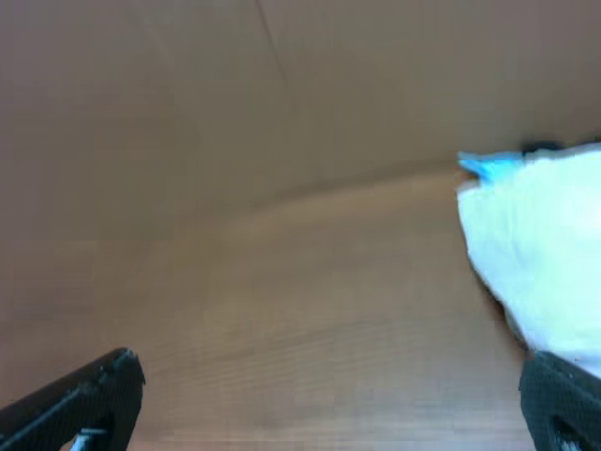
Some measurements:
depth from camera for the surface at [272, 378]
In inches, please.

17.8 inches.

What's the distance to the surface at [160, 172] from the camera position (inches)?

Somewhere near 26.7 inches.

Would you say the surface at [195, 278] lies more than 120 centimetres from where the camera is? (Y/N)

N

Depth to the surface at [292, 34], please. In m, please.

Somewhere near 0.509 metres.

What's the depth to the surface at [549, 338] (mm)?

It's 321 millimetres away.

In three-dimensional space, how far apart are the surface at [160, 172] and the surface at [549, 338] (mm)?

About 590 millimetres, straight-line.

